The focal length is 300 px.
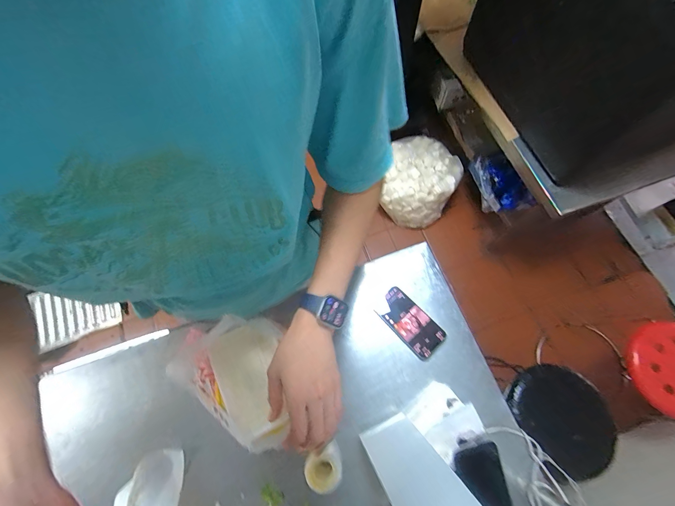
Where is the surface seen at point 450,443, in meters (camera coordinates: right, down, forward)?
(0.185, 0.311, 0.495)

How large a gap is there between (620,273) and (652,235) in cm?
23.1

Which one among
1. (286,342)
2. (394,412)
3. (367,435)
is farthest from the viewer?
(394,412)

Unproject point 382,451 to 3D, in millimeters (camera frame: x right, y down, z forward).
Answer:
(65, 286, 436)

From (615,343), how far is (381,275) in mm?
1328

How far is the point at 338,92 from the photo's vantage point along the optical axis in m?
0.262

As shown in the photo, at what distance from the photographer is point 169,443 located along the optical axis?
0.534m

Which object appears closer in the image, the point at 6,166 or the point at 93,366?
the point at 6,166

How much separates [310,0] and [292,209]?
0.161 metres

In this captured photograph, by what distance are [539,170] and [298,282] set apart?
94.3 centimetres

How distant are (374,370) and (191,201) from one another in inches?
18.33

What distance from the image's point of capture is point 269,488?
528 millimetres

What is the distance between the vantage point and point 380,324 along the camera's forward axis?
1.973ft

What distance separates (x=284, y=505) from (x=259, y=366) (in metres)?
0.248

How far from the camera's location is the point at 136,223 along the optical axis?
0.782 ft

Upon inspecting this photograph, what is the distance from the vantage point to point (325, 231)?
16.14 inches

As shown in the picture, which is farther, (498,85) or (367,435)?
(498,85)

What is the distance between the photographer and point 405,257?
0.644 metres

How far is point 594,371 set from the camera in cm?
130.6

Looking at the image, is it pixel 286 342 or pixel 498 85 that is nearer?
pixel 286 342

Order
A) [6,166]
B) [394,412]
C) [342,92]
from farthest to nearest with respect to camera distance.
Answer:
[394,412], [342,92], [6,166]

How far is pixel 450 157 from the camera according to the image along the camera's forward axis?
1.369 metres

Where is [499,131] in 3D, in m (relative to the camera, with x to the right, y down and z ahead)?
(0.582, -0.439, 1.090)
